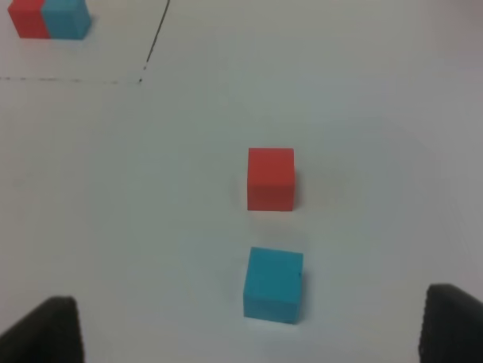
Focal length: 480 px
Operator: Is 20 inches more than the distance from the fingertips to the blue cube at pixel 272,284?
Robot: yes
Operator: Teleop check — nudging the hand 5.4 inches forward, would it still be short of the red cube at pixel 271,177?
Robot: yes
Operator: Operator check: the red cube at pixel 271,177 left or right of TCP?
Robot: The answer is right.
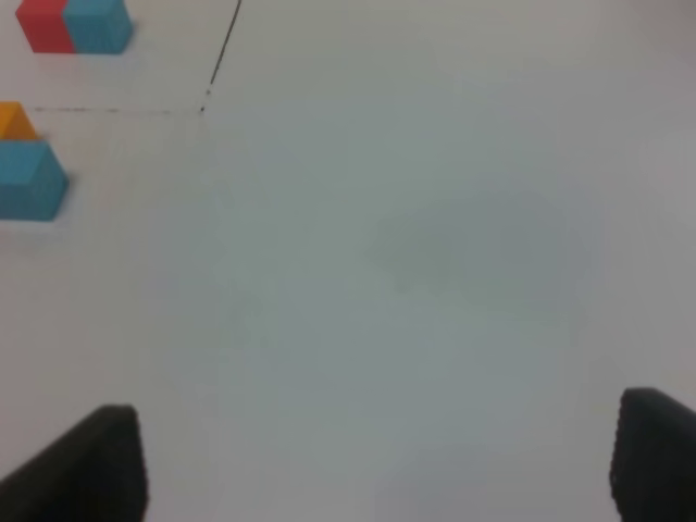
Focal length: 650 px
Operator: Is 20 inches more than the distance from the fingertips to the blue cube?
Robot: yes
